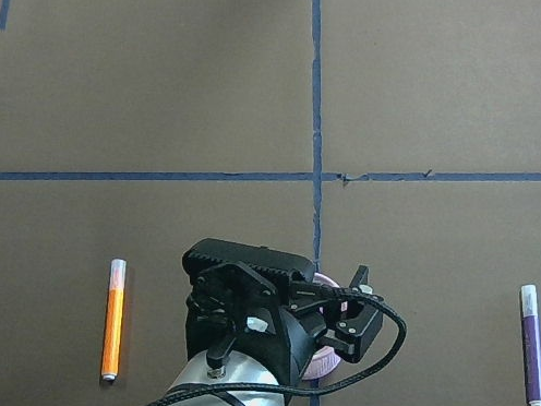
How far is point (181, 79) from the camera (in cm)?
94.3
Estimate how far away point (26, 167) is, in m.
0.897
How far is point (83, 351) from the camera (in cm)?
82.1
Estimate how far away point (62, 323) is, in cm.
82.9
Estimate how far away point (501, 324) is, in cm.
83.5
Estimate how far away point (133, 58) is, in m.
0.952
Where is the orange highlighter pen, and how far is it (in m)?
(110, 362), 0.809 m
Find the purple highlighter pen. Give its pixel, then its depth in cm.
(529, 299), 84.1 cm
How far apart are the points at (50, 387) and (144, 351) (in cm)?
10.3
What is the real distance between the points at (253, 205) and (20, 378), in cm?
31.5
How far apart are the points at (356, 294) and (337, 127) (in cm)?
36.0
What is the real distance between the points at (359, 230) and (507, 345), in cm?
20.9
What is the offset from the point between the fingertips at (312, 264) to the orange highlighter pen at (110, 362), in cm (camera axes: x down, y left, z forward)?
10.3, 21.8, 13.4
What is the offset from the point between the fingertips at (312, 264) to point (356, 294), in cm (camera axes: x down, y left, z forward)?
2.4, -3.7, -5.5
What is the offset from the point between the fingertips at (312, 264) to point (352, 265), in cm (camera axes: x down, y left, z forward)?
0.0, -4.0, 18.3
